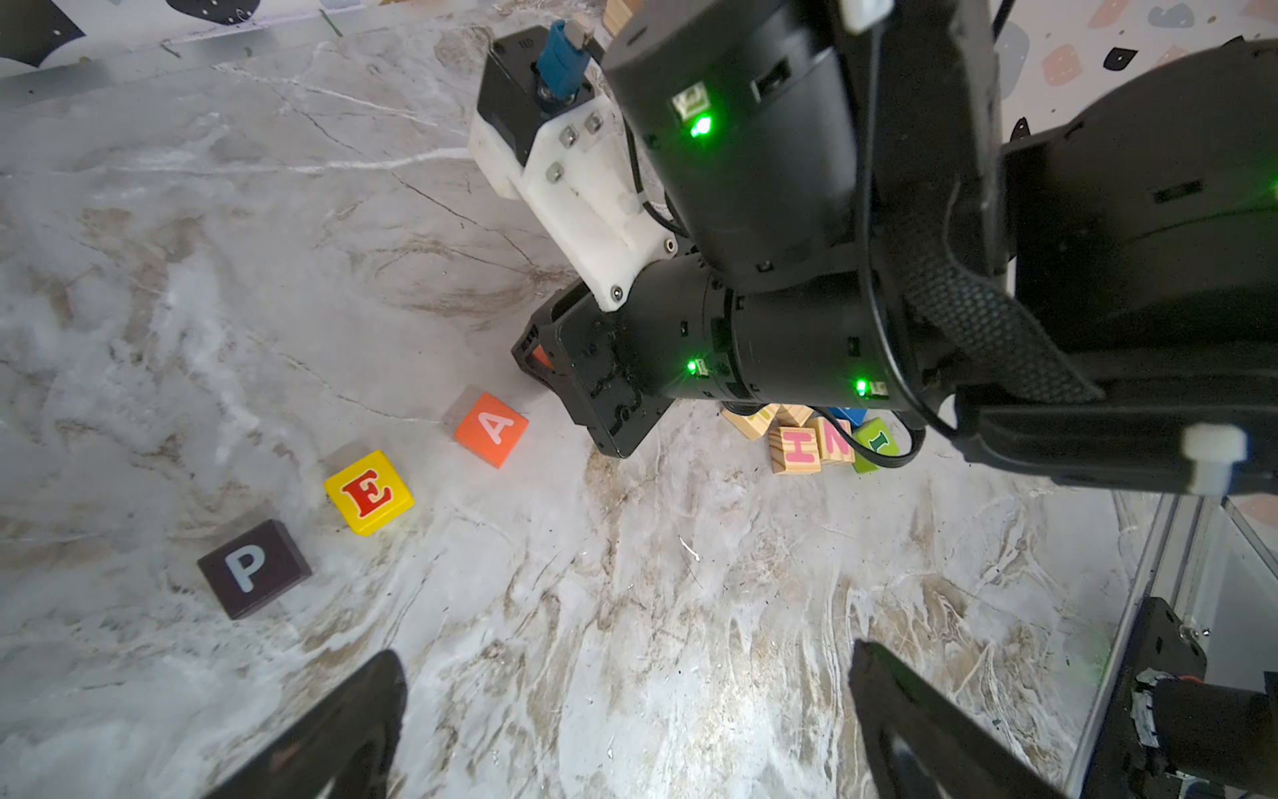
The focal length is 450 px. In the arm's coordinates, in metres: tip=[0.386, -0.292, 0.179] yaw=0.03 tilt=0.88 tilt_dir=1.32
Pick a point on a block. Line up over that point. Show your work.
Block: pixel (370, 495)
Where the gripper would land: (533, 625)
Offset right in the picture ≈ -0.084 m
Offset up in the picture ≈ 0.057 m
Picture right, in the arm's axes = (cos(yaw), sin(yaw)) = (cos(0.03), sin(0.03)) = (1.000, 0.030)
Picture up, in the arm's axes = (-sin(yaw), cos(yaw)) = (-0.030, 1.000)
Move = offset right × picture right + offset up × picture up = -0.084 × (1.000, 0.030) + 0.057 × (-0.030, 1.000) = (-0.086, 0.054) m
Target = tip + move = (0.386, -0.292) + (-0.086, 0.054) = (0.300, -0.238) m
Distance to move = √((-0.086)² + 0.054²) = 0.102 m
Lined up already (within 0.02 m)? 0.102 ≥ 0.02, so no
